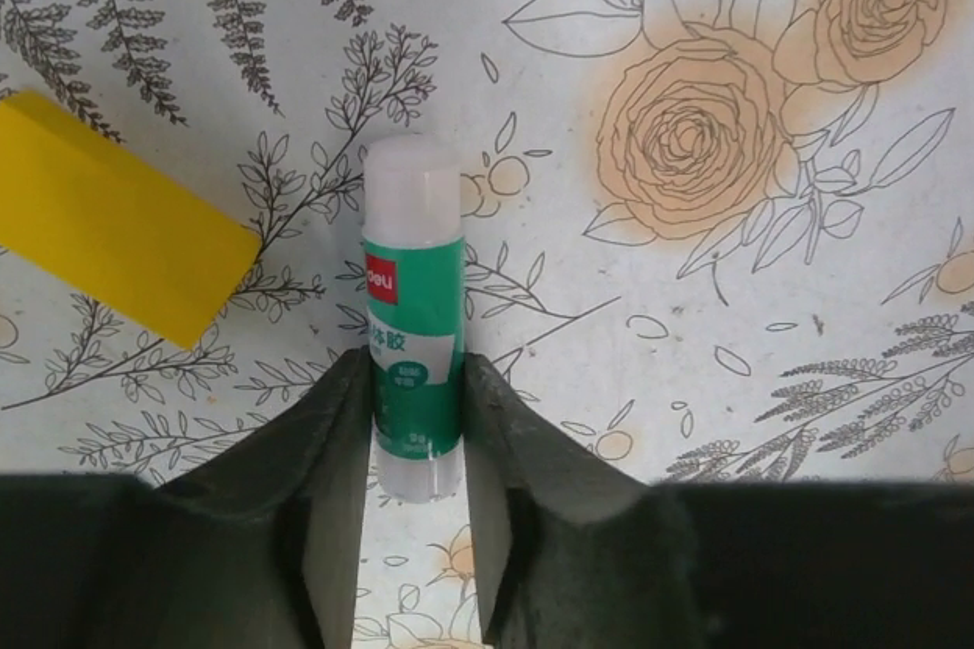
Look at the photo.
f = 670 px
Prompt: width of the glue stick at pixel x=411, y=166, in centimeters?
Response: 1.8

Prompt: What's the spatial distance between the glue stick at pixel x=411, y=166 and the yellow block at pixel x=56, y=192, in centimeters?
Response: 6.3

